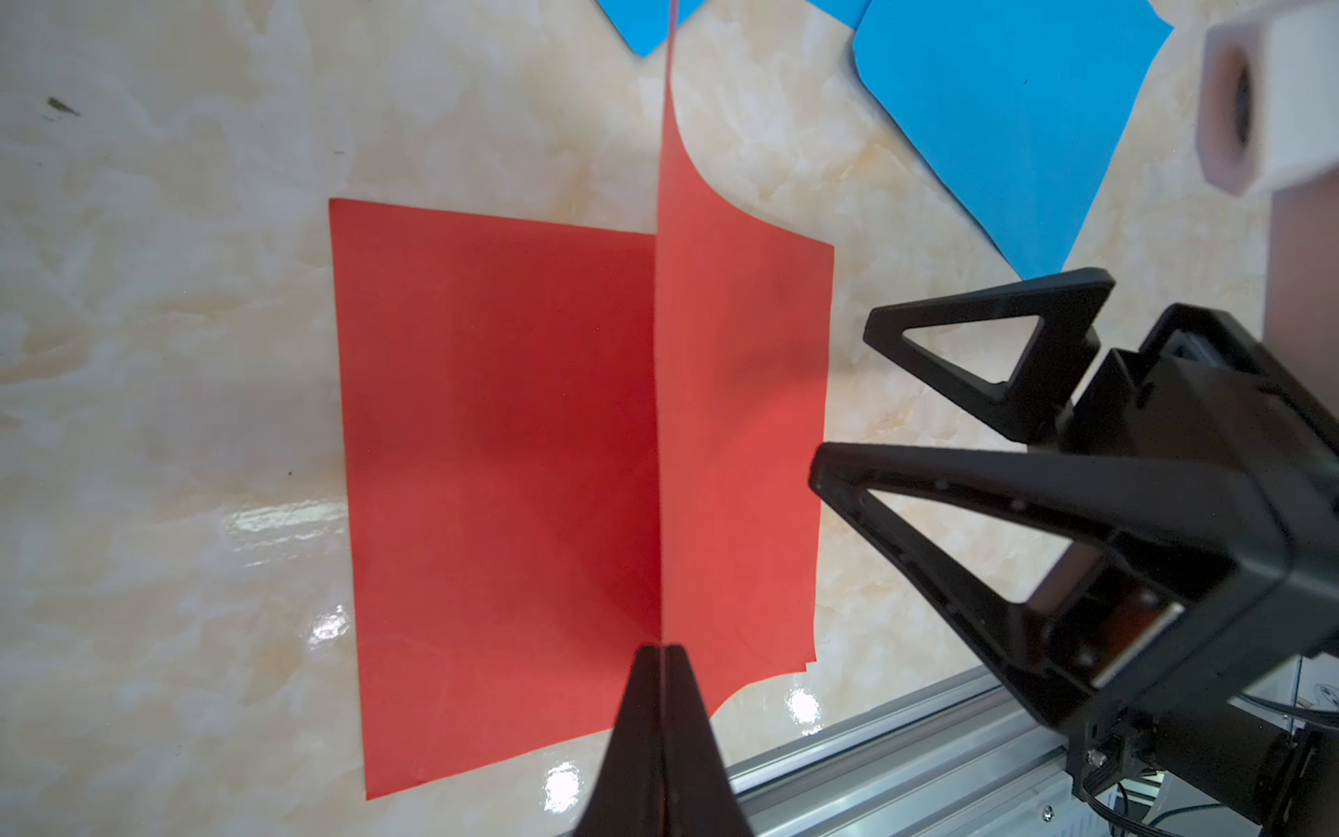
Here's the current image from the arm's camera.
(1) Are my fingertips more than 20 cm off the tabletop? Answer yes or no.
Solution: No.
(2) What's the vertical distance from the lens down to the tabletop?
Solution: The lens's height over the tabletop is 18.0 cm.
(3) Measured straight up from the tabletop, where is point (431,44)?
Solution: Relative to the tabletop, the height of point (431,44) is 0.0 cm.
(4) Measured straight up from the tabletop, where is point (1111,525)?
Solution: Point (1111,525) is 13.1 cm above the tabletop.
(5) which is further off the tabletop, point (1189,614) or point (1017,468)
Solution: The one that's higher is point (1189,614).
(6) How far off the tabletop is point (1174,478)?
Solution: Measured up from the tabletop, point (1174,478) is at 13.5 cm.
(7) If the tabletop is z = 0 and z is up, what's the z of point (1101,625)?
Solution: Point (1101,625) is 12.9 cm above the tabletop.
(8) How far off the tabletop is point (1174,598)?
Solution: Point (1174,598) is 14.0 cm above the tabletop.
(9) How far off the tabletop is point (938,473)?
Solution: Relative to the tabletop, the height of point (938,473) is 10.5 cm.
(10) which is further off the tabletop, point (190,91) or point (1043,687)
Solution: Of point (190,91) and point (1043,687), point (1043,687) is higher.
